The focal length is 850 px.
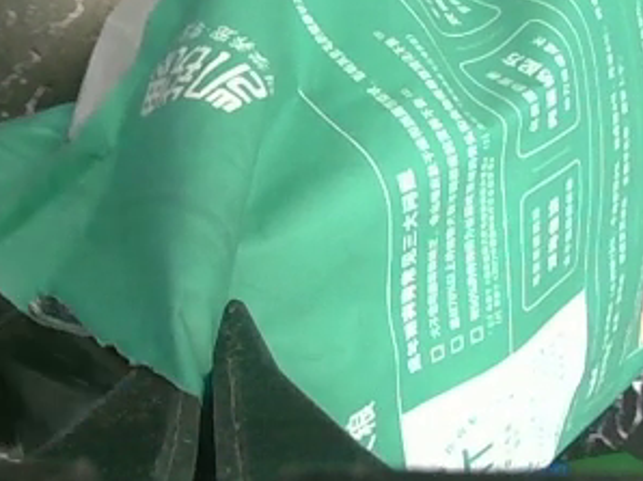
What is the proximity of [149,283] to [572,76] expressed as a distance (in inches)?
5.14

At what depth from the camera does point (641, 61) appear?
0.764 feet

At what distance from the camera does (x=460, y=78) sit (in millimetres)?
192

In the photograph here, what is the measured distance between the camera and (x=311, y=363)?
16.3cm

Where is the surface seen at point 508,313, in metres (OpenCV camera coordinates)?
(0.042, 0.016, 0.200)

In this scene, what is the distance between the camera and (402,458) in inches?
7.09

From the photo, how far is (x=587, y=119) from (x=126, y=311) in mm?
139

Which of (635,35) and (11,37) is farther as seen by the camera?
(11,37)

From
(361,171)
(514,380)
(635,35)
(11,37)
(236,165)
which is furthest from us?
(11,37)

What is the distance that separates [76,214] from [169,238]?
26 millimetres

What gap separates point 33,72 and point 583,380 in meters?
0.263

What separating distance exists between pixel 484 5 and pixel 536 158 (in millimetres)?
39

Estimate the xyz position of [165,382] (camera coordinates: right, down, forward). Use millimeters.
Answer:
(-19, 17, 103)

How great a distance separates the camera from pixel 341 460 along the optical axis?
0.264 ft

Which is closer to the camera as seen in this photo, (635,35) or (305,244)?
(305,244)

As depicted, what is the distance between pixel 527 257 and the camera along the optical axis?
20.3cm

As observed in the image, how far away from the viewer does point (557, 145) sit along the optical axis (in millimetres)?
208

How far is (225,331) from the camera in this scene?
12.4cm

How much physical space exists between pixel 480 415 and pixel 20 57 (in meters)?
0.265

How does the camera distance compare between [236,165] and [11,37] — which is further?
[11,37]

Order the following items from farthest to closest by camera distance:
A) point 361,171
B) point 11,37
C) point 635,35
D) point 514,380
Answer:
1. point 11,37
2. point 635,35
3. point 514,380
4. point 361,171

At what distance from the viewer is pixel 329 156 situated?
0.551ft

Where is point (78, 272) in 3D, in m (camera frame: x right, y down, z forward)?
(-0.039, 0.005, 0.134)
